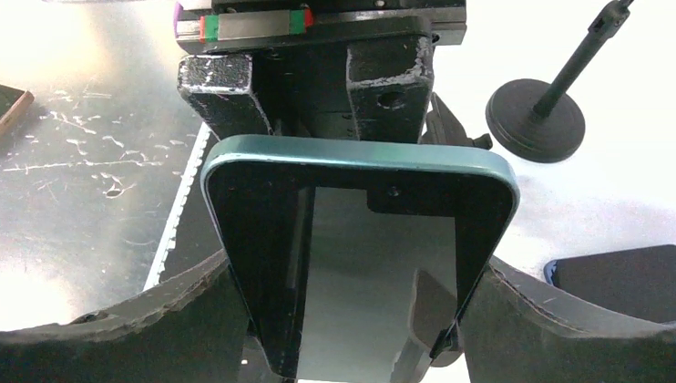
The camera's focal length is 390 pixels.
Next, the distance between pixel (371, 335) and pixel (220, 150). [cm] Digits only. 8.3
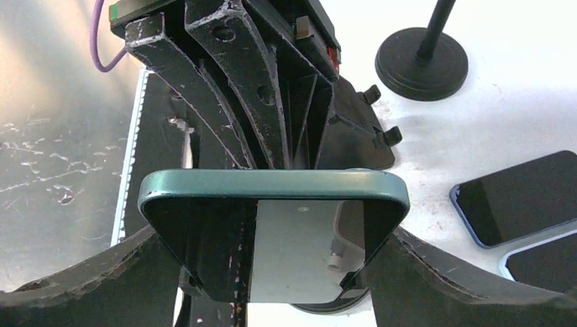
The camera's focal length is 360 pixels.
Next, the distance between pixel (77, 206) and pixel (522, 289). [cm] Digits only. 42.0
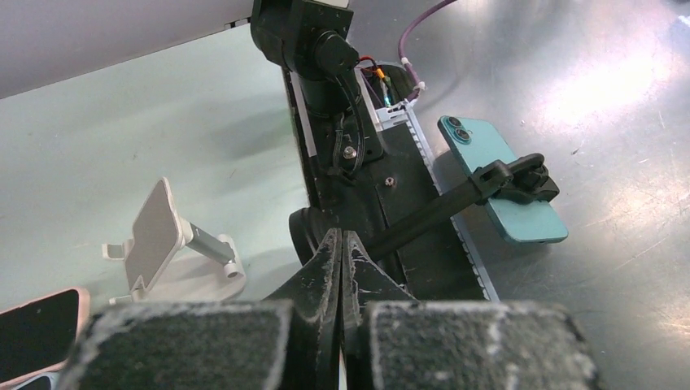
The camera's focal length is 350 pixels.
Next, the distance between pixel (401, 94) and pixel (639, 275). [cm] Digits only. 29.1
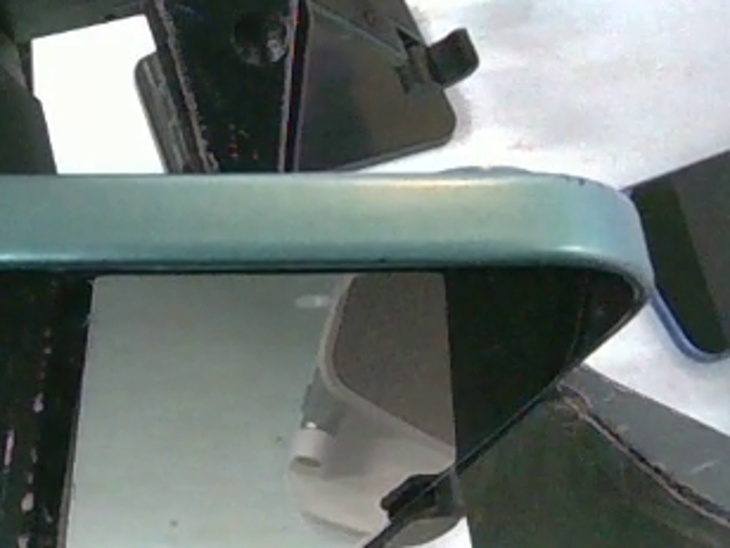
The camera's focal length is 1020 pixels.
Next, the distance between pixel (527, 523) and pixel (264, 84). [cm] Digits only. 6.4
